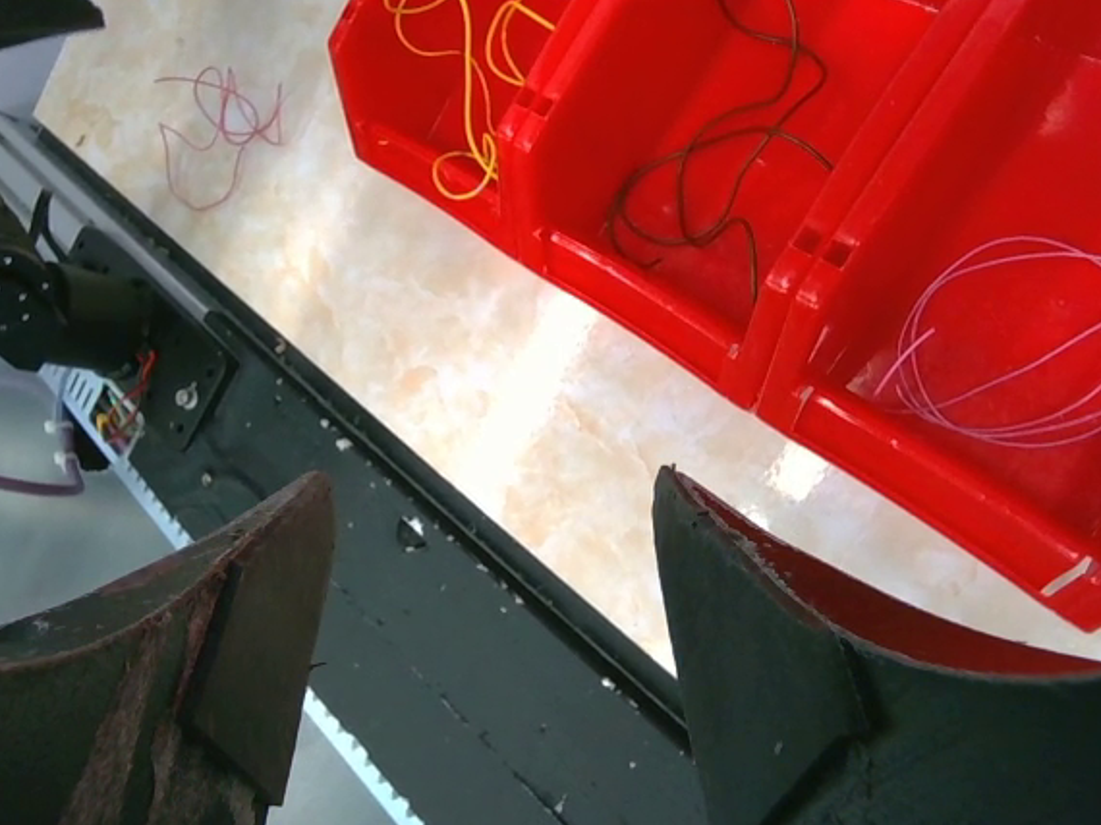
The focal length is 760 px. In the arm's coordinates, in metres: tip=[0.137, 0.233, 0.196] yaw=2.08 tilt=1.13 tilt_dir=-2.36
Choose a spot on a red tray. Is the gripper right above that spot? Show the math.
Red tray: at (1018, 145)
Going straight down, the gripper lands at: (722, 508)
Error right in the picture ≈ 0.115 m
Error up in the picture ≈ 0.127 m
Picture right, in the arm's axes = (cos(yaw), sin(yaw)) = (cos(2.08), sin(2.08)) = (-0.487, 0.873)
Picture up, in the arm's axes = (-sin(yaw), cos(yaw)) = (-0.873, -0.487)
Move = error right × picture right + error up × picture up = 0.115 × (-0.487, 0.873) + 0.127 × (-0.873, -0.487) = (-0.167, 0.039) m
Target = tip + move = (0.137, 0.233) + (-0.167, 0.039) = (-0.030, 0.272) m
Distance to move = √((-0.167)² + 0.039²) = 0.171 m
Lined up (within 0.02 m)? 0.171 ≥ 0.02, so no
